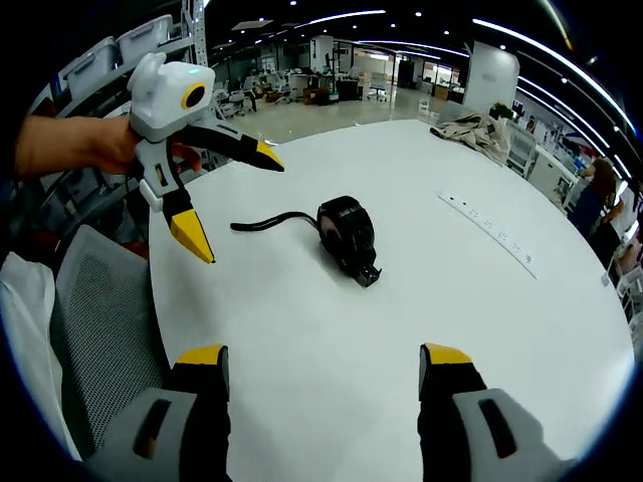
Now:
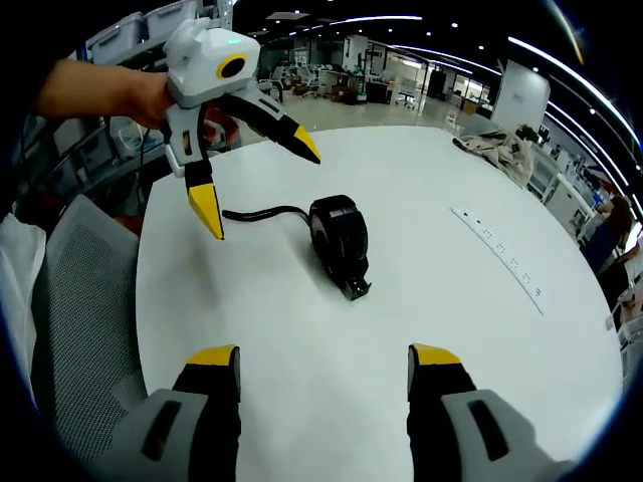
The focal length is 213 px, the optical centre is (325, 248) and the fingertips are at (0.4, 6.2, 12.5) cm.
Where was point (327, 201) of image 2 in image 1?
[334, 202]
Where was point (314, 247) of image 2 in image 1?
[324, 245]
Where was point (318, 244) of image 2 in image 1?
[329, 242]
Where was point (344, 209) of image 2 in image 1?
[350, 208]
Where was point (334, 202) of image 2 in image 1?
[340, 203]
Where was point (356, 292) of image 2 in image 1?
[370, 279]
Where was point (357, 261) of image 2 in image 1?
[366, 251]
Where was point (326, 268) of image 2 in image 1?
[339, 262]
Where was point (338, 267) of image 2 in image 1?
[350, 260]
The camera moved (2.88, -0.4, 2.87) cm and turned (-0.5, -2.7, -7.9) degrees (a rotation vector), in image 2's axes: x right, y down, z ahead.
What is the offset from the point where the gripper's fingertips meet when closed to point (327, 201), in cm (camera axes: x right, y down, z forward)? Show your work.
Same point in image 1: (334, 202)
Lens distortion: small
Corrected for the turn = (334, 202) rotated by (0.5, 2.7, 7.9) degrees = (350, 202)
Parallax in x = 350 - 327 = 23 px
Pixels from centre = 350 - 325 = 25 px
Depth = (focal length * move right - pixels from centre * move ahead) / parallax = (213 * 2.88 - 25 * 2.87) / 23 = (613.44 - 71.75) / 23 = 541.69 / 23 = 23.6 cm
Right of the camera = (x - centre x) * depth / focal length = (327 - 325) * 23.6 / 213 = 0.2 cm
Down from the camera = (y - centre y) * depth / focal length = (201 - 248) * 23.6 / 213 = -5.2 cm
From the fingertips = (right, down, depth) - fingertips = (0.2, -5.2, 23.6) - (0.4, 6.2, 12.5) = (-0.2, -11.4, 11.1) cm
If I closed now, would that point be between the fingertips? no
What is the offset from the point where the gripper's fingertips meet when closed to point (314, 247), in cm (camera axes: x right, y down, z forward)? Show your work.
Same point in image 1: (324, 245)
Lens distortion: small
Corrected for the turn = (324, 245) rotated by (0.5, 2.7, 7.9) degrees = (335, 244)
Parallax in x = 335 - 314 = 21 px
Pixels from centre = 335 - 325 = 10 px
Depth = (focal length * move right - pixels from centre * move ahead) / parallax = (213 * 2.88 - 10 * 2.87) / 21 = (613.44 - 28.7) / 21 = 584.74 / 21 = 27.8 cm
Right of the camera = (x - centre x) * depth / focal length = (314 - 325) * 27.8 / 213 = -1.4 cm
Down from the camera = (y - centre y) * depth / focal length = (247 - 248) * 27.8 / 213 = -0.1 cm
From the fingertips = (right, down, depth) - fingertips = (-1.4, -0.1, 27.8) - (0.4, 6.2, 12.5) = (-1.8, -6.3, 15.3) cm
If I closed now, would that point be between the fingertips? no
